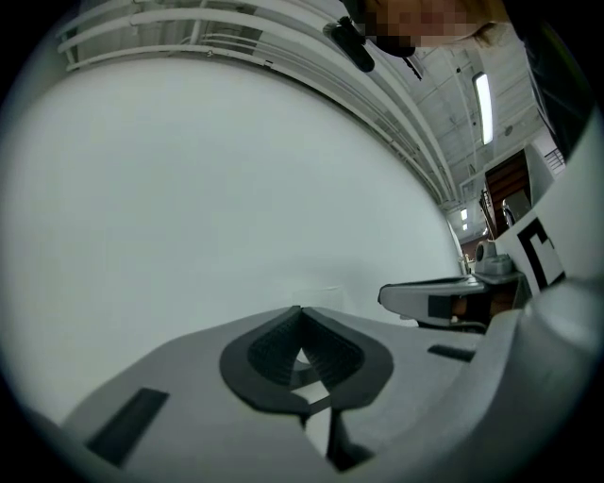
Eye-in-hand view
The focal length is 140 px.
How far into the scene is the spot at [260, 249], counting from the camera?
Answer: The camera is 24.0 centimetres from the spot at [260, 249].
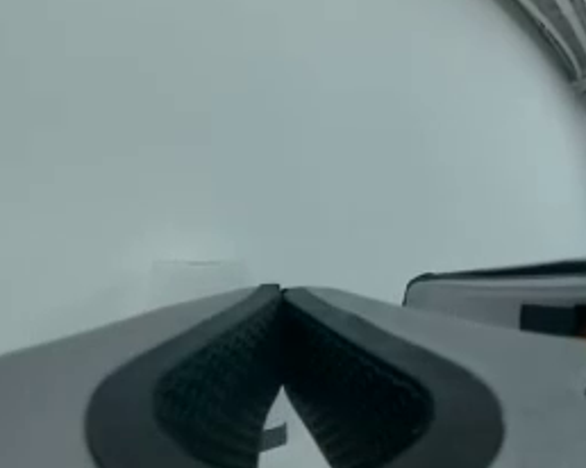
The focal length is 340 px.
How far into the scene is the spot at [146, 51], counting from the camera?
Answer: The camera is 33.8 centimetres from the spot at [146, 51].
